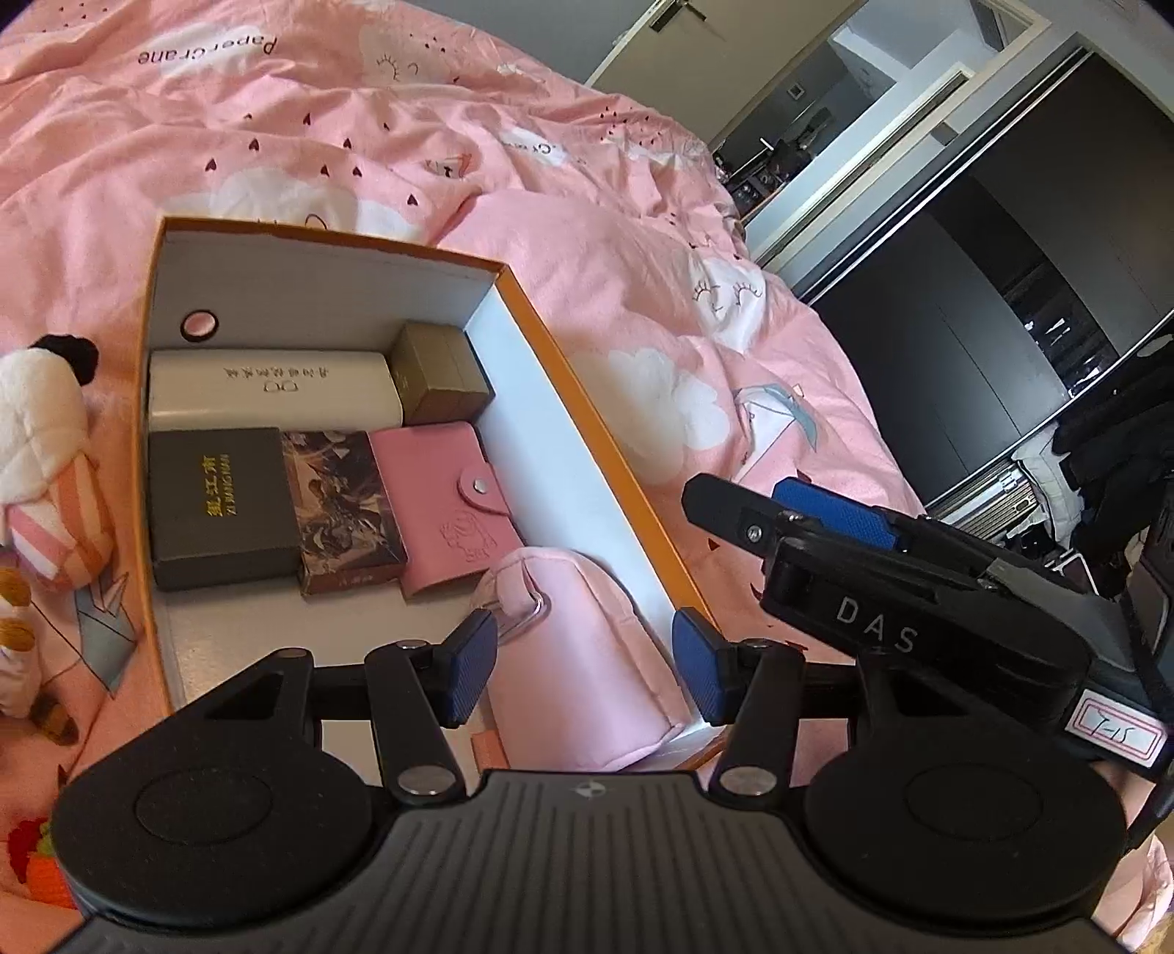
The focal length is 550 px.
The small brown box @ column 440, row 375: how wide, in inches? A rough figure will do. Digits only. 2
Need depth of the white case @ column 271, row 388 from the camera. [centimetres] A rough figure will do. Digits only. 27
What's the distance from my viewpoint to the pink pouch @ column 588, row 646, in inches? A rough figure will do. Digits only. 9
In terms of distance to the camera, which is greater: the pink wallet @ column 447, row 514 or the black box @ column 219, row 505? pink wallet
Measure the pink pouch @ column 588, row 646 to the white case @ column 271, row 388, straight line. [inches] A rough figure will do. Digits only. 9
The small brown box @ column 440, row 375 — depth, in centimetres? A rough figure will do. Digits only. 32
